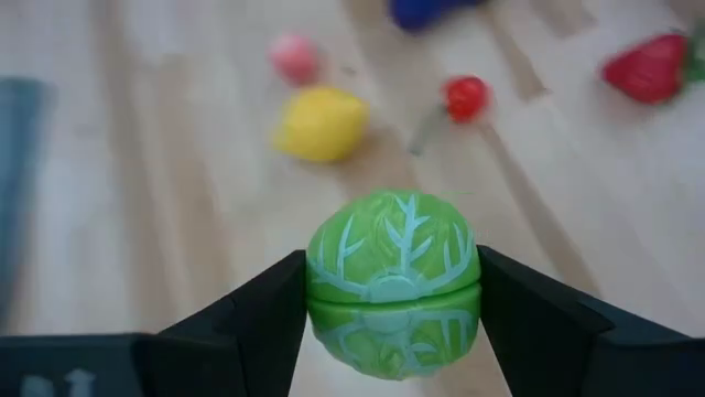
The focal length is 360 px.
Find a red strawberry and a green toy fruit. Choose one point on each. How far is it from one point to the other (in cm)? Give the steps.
Red strawberry: at (644, 72), depth ≈ 17.2 cm
Green toy fruit: at (392, 271), depth ≈ 8.3 cm
Offset across the image ≈ 15.4 cm
Depth offset = 17.2 − 8.3 = 8.9 cm
Straight-line distance = √(offset across the image² + depth offset²) = √(15.4² + 8.9²) = 17.8 cm
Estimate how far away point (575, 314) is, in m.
0.064
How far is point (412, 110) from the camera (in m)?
0.225
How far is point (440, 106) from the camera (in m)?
0.221
